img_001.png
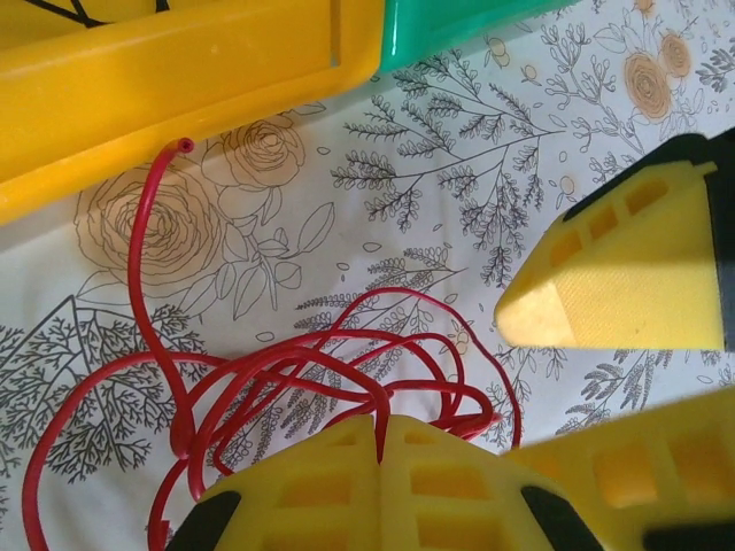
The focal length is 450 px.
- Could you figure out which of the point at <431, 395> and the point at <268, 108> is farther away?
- The point at <431, 395>
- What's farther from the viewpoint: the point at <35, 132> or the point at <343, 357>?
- The point at <343, 357>
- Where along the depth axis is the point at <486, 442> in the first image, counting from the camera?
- About 16.7 cm
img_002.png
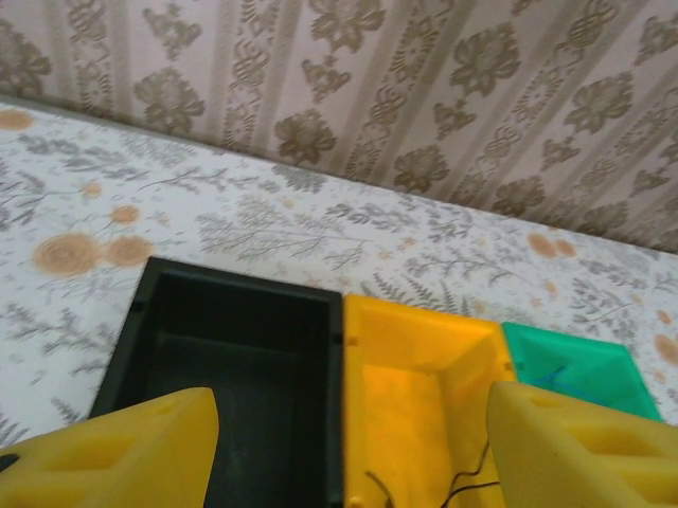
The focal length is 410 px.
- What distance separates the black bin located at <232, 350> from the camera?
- About 29.7 cm
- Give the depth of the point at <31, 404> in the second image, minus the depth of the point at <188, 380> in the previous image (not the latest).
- 11.4 cm
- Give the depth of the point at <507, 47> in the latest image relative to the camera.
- About 38.2 cm
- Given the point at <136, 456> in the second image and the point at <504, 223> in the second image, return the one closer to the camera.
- The point at <136, 456> in the second image
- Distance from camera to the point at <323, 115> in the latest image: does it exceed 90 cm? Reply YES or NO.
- NO
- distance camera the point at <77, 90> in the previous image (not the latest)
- About 8.5 cm
